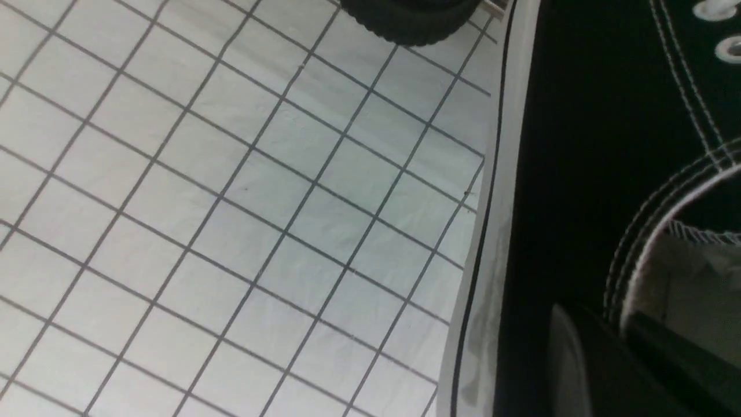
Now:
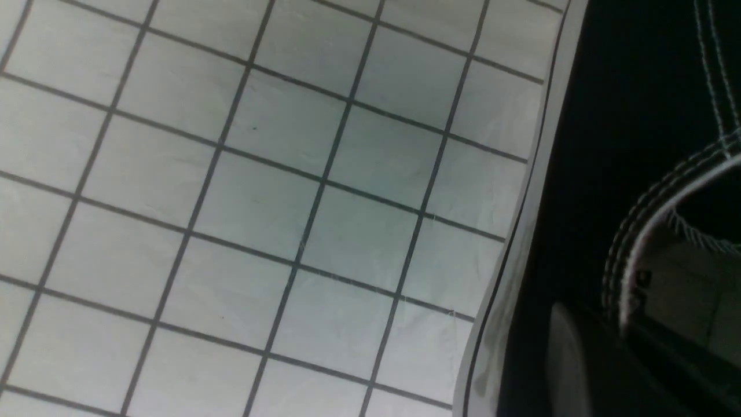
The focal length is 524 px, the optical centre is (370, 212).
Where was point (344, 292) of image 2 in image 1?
[280, 310]
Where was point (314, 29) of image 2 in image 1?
[301, 131]
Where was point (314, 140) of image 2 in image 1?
[283, 205]
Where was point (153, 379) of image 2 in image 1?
[143, 340]
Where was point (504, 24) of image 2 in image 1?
[430, 151]
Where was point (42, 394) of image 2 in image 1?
[70, 334]
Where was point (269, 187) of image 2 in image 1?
[246, 230]
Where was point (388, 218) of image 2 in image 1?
[320, 267]
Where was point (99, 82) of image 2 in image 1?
[152, 139]
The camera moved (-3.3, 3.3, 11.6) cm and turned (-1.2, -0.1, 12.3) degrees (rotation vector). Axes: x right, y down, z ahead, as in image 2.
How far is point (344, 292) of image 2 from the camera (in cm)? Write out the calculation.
Match in image 1: (280, 310)
Lens distortion: small
Corrected for the turn = (280, 310) rotated by (1.2, 0.1, -12.3) degrees = (303, 315)
Parallax in x = 303 - 344 = -41 px
Pixels from centre = 303 - 370 = -67 px
Depth = (focal length * move right - pixels from centre * move ahead) / parallax = (524 * (-3.3) - (-67) * 11.6) / (-41) = (-1729.2 - (-777.2)) / (-41) = -952 / (-41) = 23.2 cm
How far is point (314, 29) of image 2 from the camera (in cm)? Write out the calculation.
Match in image 1: (301, 131)
Lens distortion: small
Corrected for the turn = (301, 131) rotated by (1.2, 0.1, -12.3) degrees = (285, 136)
Parallax in y = 136 - 29 = 107 px
Pixels from centre = 136 - 212 = -76 px
Depth = (focal length * move down - pixels from centre * move ahead) / parallax = (524 * 3.3 - (-76) * 11.6) / 107 = (1729.2 - (-881.6)) / 107 = 2610.8 / 107 = 24.4 cm
